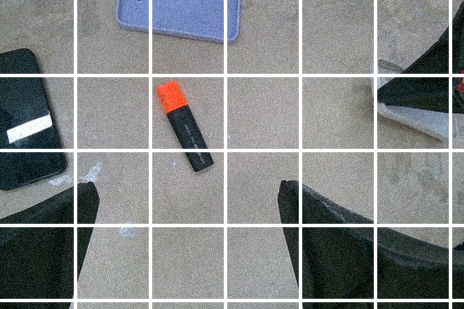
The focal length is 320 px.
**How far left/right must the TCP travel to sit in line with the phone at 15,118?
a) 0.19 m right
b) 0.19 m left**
b) 0.19 m left

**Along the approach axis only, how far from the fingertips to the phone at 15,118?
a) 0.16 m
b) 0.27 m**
a) 0.16 m

